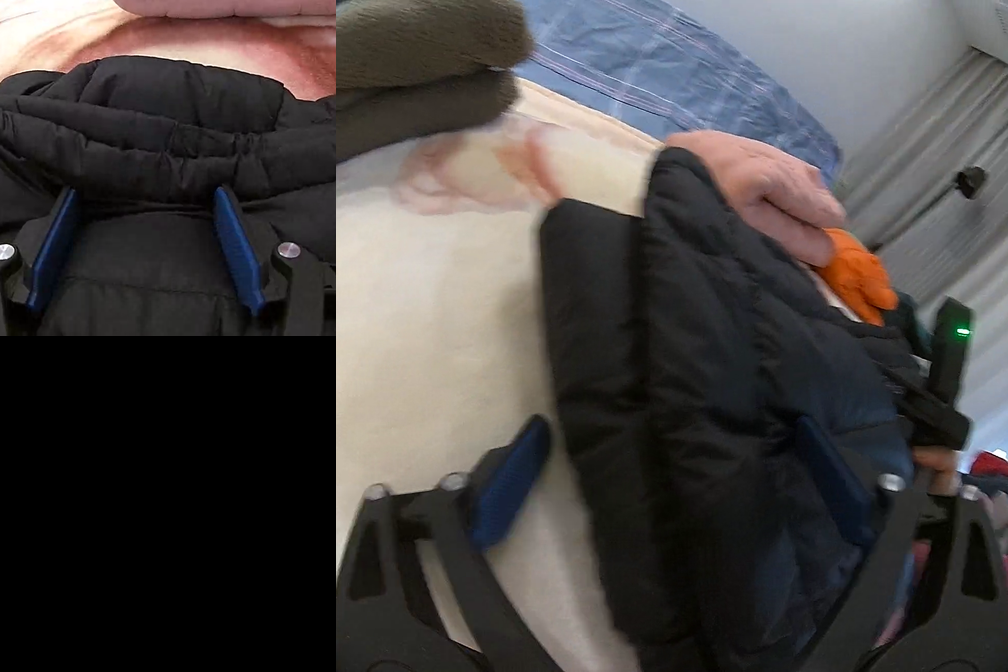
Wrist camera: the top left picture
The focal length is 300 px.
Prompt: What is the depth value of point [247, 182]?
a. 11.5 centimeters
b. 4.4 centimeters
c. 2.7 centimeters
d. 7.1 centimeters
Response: a

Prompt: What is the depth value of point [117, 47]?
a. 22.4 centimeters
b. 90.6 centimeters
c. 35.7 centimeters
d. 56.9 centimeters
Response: a

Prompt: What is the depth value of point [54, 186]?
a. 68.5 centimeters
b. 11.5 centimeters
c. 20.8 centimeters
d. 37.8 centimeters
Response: b

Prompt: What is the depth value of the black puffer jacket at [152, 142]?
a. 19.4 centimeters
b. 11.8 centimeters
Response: b

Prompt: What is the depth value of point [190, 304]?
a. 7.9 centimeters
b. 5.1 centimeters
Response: a

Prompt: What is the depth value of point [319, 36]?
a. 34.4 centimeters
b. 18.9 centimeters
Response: b

